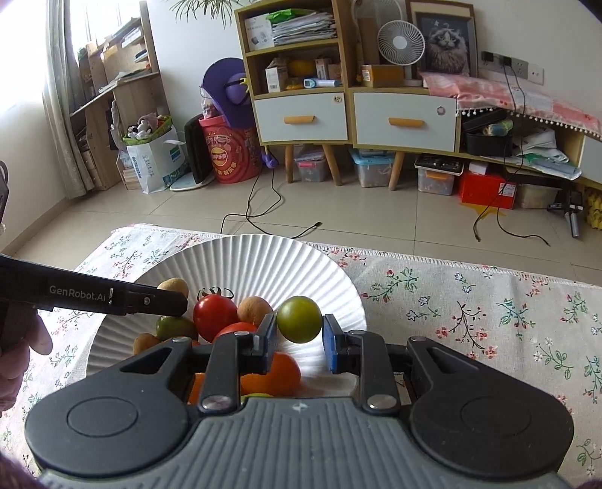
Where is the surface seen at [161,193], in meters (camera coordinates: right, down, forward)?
(-0.765, -0.345, 1.401)

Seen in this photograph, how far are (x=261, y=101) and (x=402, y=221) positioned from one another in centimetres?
69.2

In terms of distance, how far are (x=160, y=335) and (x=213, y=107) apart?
127.7 cm

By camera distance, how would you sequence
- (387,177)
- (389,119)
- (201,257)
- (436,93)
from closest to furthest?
(201,257) < (436,93) < (389,119) < (387,177)

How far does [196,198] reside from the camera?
1.251 metres

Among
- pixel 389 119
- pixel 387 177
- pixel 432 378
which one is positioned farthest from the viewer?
pixel 387 177

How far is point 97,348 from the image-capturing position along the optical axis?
17.1 cm

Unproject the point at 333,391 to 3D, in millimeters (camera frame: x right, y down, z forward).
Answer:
(18, 72, 135)

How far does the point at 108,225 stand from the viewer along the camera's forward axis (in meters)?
1.239

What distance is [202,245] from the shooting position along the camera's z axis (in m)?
0.254

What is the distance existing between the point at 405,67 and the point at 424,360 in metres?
1.087

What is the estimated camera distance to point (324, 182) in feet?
3.826

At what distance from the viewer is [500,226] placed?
778mm

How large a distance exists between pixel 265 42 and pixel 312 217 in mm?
705

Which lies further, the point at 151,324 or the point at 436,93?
the point at 436,93

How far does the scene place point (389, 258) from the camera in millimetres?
257

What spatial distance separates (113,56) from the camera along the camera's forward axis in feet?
4.434

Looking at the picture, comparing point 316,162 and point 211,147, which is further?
point 211,147

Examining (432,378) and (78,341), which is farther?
(78,341)

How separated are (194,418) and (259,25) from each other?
3.814 feet

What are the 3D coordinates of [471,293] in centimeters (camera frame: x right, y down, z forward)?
(15.3, 3.4, 21.2)

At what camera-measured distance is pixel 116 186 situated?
173.0 cm

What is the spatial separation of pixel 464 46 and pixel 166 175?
5.251 feet
